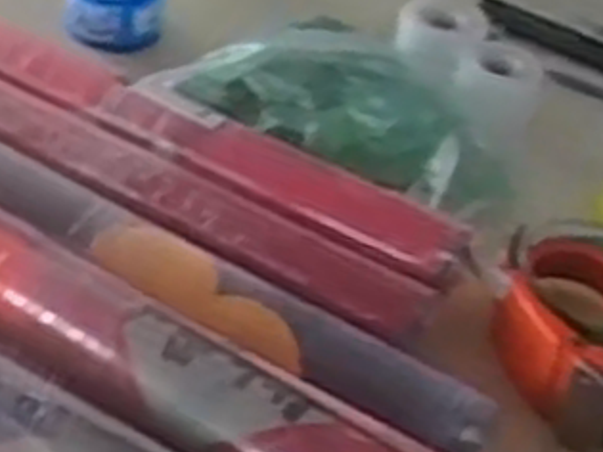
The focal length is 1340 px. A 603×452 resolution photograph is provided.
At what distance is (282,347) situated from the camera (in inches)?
30.99

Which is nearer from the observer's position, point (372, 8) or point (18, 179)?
point (18, 179)

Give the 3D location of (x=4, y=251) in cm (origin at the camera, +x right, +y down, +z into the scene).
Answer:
(-16.7, 1.4, 74.7)

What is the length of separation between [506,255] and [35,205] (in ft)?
1.023

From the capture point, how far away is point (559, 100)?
1.097 meters

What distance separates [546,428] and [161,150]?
0.316 meters

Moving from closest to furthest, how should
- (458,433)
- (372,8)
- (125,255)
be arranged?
1. (458,433)
2. (125,255)
3. (372,8)

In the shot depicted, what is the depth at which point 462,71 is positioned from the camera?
41.10 inches

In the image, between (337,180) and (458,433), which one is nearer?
(458,433)

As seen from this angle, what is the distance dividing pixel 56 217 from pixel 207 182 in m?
0.103

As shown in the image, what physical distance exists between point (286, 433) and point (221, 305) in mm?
161

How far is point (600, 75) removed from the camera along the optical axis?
1170 millimetres

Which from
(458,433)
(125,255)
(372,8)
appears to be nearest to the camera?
(458,433)

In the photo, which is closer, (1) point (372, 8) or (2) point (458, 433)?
(2) point (458, 433)

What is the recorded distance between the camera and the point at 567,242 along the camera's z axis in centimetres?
90.3

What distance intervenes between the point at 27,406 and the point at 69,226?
0.231 meters

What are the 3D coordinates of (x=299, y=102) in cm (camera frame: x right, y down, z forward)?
(-0.2, -9.1, 100.6)

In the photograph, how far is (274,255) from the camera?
2.756 feet

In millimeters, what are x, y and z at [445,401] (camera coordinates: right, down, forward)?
(82, 100, 772)

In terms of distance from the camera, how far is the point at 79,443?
65.7 centimetres

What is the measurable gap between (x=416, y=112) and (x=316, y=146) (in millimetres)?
76

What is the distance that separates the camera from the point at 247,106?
1.020 meters

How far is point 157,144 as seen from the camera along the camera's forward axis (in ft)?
3.046
